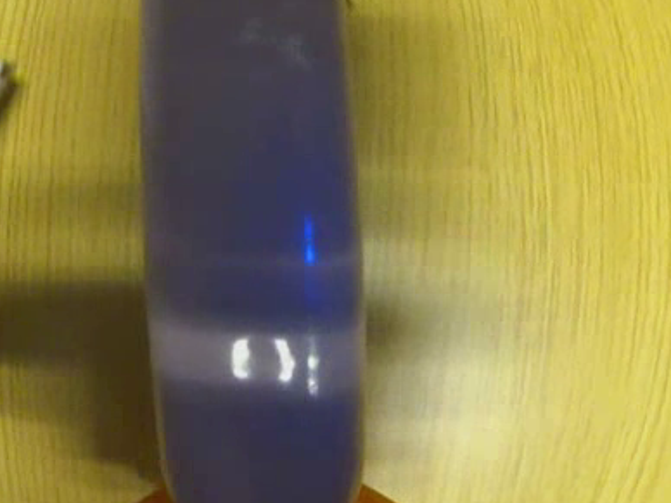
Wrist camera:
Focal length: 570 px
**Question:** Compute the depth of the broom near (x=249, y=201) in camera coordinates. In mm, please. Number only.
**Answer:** 94

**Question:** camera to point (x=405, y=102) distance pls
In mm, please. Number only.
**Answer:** 144

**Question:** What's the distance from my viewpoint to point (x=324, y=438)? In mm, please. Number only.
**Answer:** 96

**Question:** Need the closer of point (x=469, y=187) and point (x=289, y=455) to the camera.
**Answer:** point (x=289, y=455)

